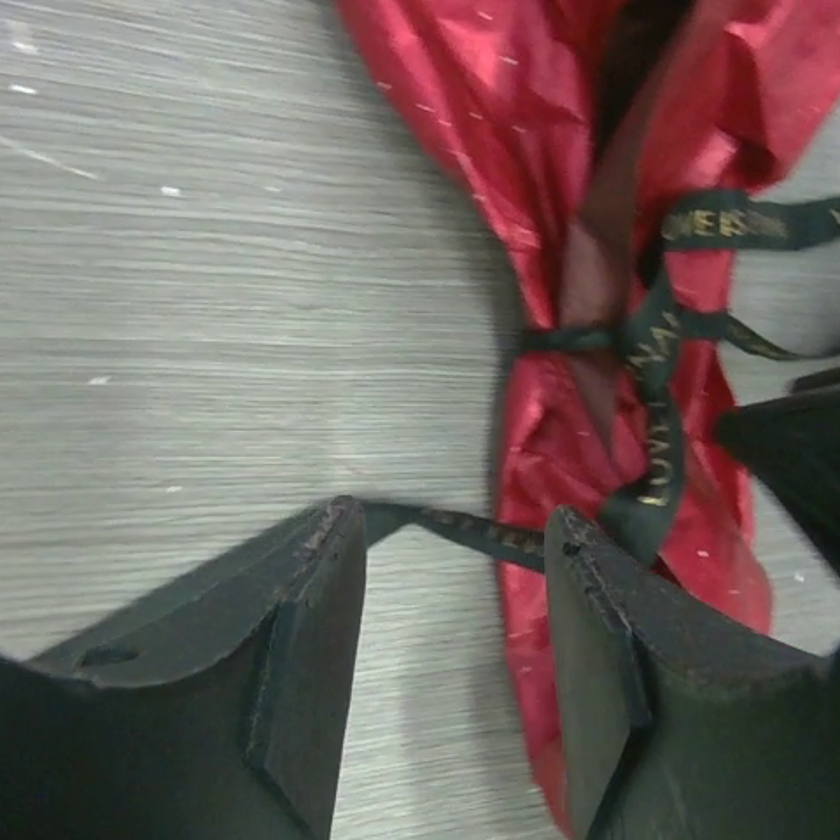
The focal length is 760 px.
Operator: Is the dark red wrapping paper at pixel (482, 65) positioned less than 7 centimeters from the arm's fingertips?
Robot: no
